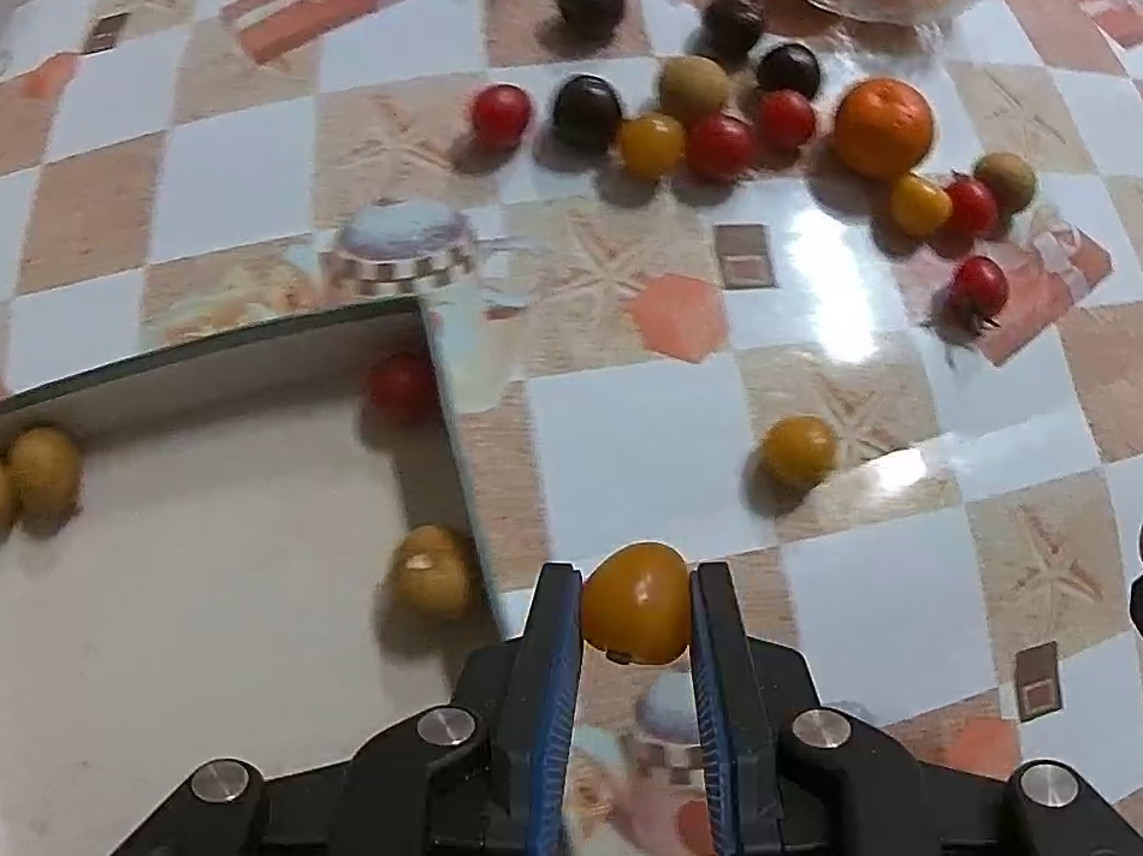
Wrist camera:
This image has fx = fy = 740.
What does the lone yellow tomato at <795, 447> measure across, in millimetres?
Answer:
24 millimetres
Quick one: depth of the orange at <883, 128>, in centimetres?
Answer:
24.0 centimetres
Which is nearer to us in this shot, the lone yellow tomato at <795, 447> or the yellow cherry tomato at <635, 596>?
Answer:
The yellow cherry tomato
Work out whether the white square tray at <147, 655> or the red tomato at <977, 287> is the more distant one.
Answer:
The red tomato
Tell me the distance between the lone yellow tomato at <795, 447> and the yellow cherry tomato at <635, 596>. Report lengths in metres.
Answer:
0.110 metres
